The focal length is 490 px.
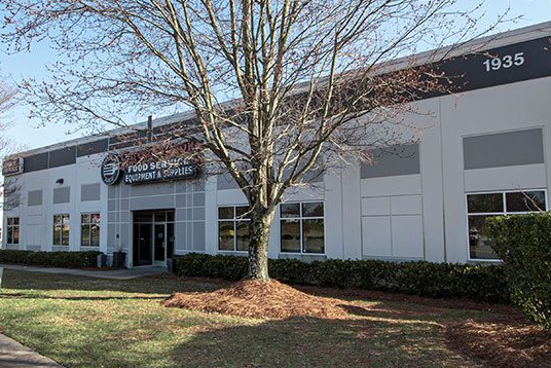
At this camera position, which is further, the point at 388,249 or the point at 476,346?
the point at 388,249

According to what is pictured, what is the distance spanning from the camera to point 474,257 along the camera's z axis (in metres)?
13.6

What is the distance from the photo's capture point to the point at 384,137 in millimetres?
15318

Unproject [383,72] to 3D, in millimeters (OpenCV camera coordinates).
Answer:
(2921, -3028, 13440)

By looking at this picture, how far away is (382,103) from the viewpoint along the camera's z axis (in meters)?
12.3

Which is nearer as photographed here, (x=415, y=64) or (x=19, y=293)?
(x=19, y=293)

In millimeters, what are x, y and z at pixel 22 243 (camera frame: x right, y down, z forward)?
(-15941, 3714, 30325)

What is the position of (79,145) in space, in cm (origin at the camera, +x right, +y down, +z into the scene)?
(-1086, -214, 2670)

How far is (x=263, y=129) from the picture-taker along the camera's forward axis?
10.6m

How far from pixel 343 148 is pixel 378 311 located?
3946mm

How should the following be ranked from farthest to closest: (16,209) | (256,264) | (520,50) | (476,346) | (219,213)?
(16,209)
(219,213)
(520,50)
(256,264)
(476,346)

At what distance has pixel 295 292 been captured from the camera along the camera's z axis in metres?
10.6

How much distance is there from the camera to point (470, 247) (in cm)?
1367

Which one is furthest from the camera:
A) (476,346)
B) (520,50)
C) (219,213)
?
(219,213)

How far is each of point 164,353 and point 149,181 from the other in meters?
17.5

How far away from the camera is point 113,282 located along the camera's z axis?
15.7 meters

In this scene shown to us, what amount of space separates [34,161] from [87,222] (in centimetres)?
718

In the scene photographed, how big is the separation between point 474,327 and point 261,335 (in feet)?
10.9

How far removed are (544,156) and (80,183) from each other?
2244cm

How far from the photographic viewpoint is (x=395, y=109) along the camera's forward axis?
12.9 m

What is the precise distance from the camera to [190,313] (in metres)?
9.07

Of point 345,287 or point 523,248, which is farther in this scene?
point 345,287

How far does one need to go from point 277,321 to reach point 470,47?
9.81 meters
